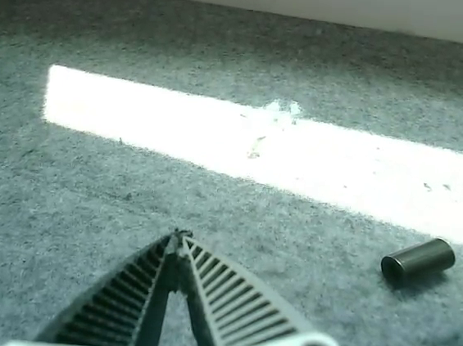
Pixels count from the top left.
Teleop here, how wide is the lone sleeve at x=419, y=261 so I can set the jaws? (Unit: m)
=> 0.016 m.
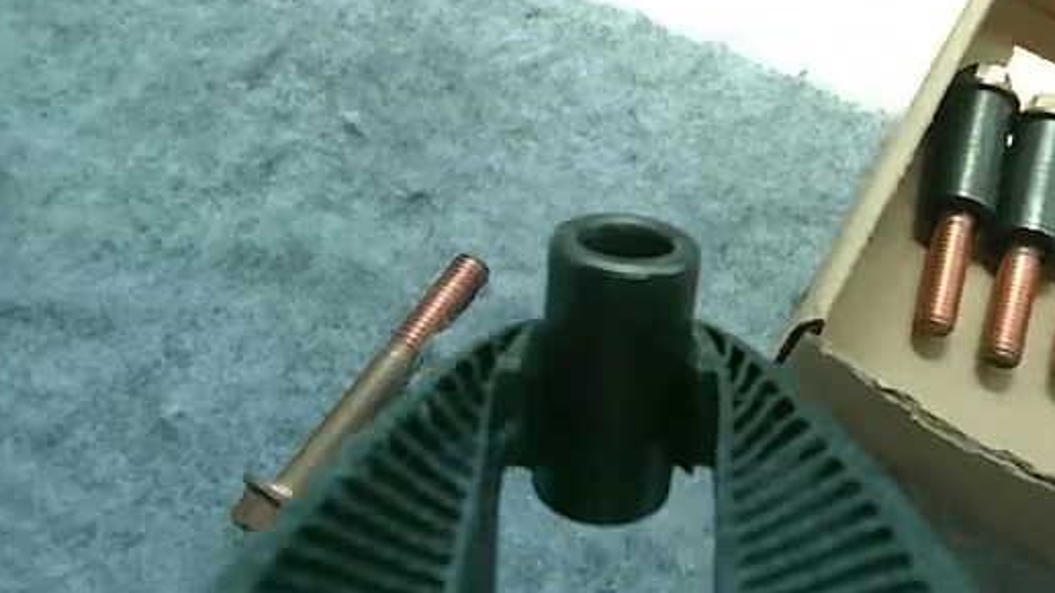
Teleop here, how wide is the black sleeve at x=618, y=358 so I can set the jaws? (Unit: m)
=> 0.019 m.
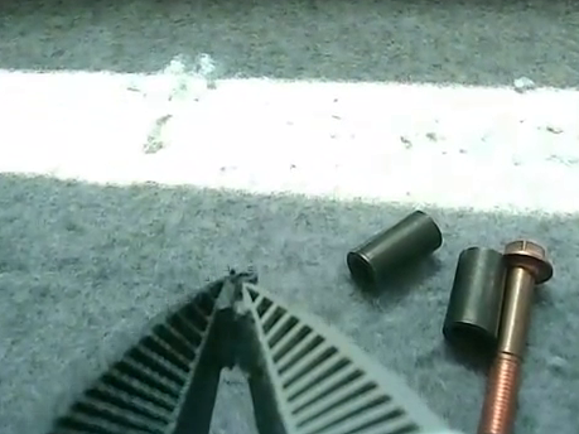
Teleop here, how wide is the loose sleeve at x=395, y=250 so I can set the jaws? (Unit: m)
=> 0.016 m.
